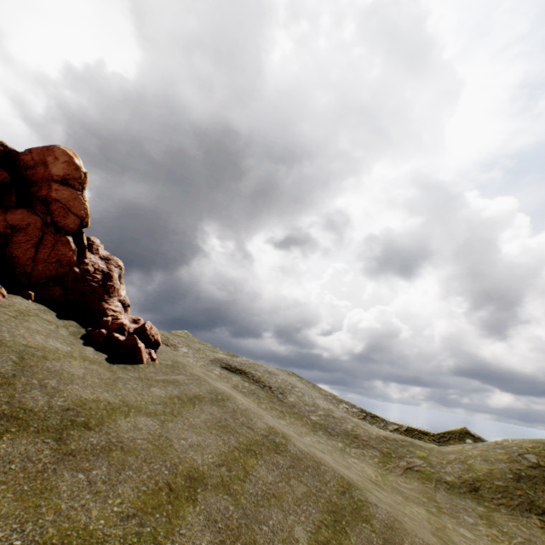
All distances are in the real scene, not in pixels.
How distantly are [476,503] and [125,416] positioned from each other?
2319 cm

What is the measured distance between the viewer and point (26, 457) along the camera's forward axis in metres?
5.51

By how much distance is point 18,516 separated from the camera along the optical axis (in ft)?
14.9

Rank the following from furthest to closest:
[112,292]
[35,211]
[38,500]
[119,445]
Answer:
[112,292] → [35,211] → [119,445] → [38,500]

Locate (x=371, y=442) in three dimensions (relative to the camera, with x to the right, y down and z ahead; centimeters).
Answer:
(894, 1531, 2456)

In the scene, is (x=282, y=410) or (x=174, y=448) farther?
(x=282, y=410)

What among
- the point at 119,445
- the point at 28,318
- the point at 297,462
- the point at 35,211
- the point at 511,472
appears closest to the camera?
the point at 119,445

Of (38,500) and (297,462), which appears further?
(297,462)

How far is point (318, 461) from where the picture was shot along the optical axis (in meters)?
10.1

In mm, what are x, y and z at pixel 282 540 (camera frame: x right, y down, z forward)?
(231, 6331, 6441)

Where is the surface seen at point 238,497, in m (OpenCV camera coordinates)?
(-0.88, 5.89, 7.12)

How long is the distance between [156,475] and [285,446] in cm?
527

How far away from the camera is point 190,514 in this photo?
6051 mm

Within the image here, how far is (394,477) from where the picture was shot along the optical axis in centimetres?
1959

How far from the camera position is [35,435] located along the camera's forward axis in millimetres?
6027

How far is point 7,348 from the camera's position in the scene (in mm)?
8086

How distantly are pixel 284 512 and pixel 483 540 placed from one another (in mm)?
14513

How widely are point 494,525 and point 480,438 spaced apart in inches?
1314

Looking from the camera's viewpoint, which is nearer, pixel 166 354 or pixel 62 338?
pixel 62 338

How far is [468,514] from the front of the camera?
16562 mm

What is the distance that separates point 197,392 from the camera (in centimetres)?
1177

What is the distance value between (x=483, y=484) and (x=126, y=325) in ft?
86.5

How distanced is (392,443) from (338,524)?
842 inches
